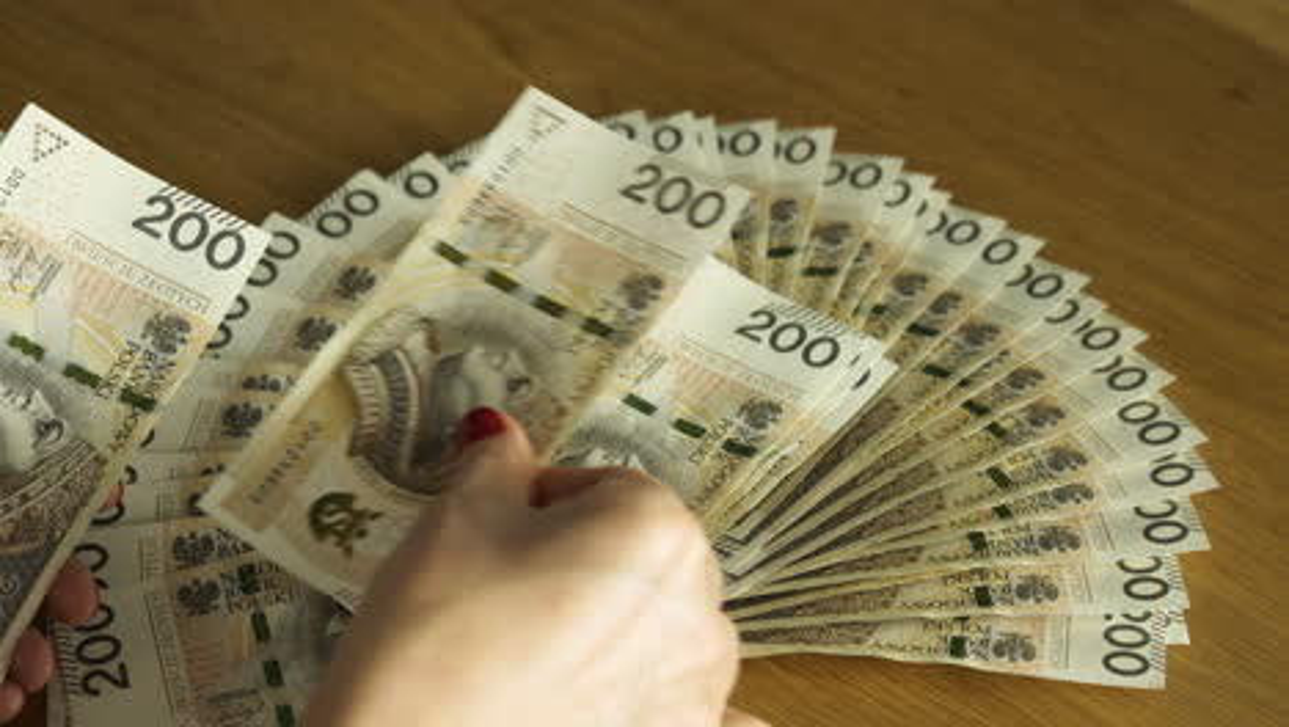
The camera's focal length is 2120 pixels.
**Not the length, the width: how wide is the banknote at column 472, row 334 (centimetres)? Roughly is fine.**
6

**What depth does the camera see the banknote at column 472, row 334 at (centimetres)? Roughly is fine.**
55

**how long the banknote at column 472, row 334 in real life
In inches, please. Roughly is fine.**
6

